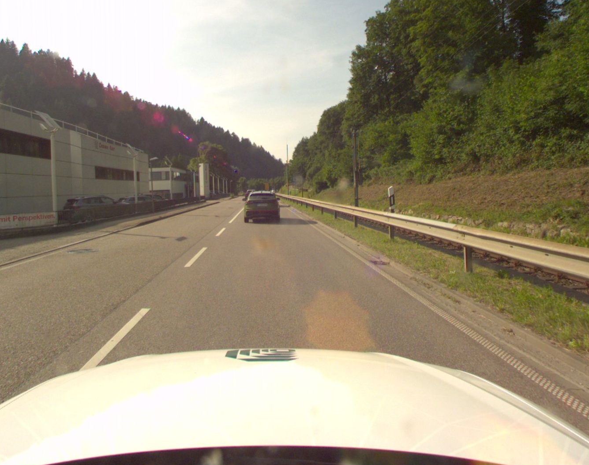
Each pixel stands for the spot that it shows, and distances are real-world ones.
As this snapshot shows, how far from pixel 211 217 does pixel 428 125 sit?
2187cm

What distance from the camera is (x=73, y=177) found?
33622 mm

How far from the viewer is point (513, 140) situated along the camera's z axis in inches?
1106

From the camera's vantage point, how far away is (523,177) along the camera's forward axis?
22.4 m

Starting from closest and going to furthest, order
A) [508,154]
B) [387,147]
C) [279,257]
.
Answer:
1. [279,257]
2. [508,154]
3. [387,147]

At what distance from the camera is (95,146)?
128ft

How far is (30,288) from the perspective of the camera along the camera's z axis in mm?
6483

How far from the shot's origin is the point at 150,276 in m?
7.51

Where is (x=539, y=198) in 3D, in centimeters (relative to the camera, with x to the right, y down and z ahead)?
(1010, -150, 1889)

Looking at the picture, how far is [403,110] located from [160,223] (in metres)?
54.0

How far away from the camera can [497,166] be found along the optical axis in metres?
26.8

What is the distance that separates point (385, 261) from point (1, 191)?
24386 mm

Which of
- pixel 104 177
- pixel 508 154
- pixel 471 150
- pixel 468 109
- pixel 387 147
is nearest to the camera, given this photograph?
pixel 508 154

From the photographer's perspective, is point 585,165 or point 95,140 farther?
point 95,140

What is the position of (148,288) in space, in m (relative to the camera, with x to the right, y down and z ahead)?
(-2.32, 0.85, 6.66)

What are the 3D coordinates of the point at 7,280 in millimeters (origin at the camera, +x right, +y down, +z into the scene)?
(-5099, 838, 7238)

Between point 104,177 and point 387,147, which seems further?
point 387,147

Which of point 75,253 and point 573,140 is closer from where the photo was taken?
point 75,253

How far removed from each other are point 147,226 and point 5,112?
47.8 ft

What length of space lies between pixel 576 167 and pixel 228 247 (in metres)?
17.2

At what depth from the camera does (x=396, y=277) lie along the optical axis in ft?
25.2

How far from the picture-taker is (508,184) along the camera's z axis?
2268 cm

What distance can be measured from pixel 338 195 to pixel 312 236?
180 feet
